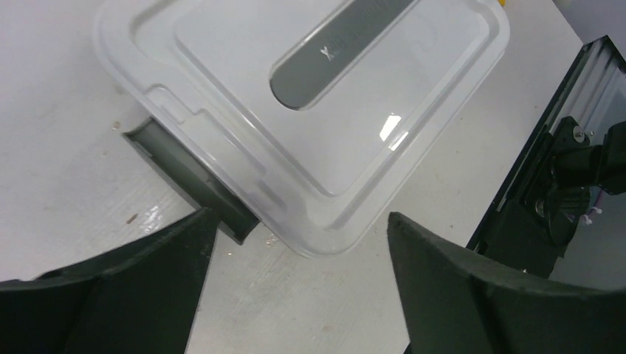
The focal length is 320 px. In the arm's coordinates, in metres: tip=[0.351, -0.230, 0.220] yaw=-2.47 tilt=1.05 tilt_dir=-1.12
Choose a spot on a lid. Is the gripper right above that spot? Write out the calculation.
Lid: at (309, 91)
Going straight down, the gripper lands at: (273, 218)
Offset right in the picture ≈ 0.021 m
Offset up in the picture ≈ 0.084 m
Picture right, in the arm's axes = (cos(yaw), sin(yaw)) = (cos(-2.47), sin(-2.47)) = (-0.783, -0.622)
Picture up, in the arm's axes = (-sin(yaw), cos(yaw)) = (0.622, -0.783)
Move = offset right * picture right + offset up * picture up = 0.021 * (-0.783, -0.622) + 0.084 * (0.622, -0.783) = (0.036, -0.079) m
Target = tip + move = (0.351, -0.230) + (0.036, -0.079) = (0.387, -0.309) m
Distance to move = sqrt(0.036^2 + (-0.079)^2) = 0.087 m
Lined up (within 0.02 m)? 0.087 >= 0.02, so no
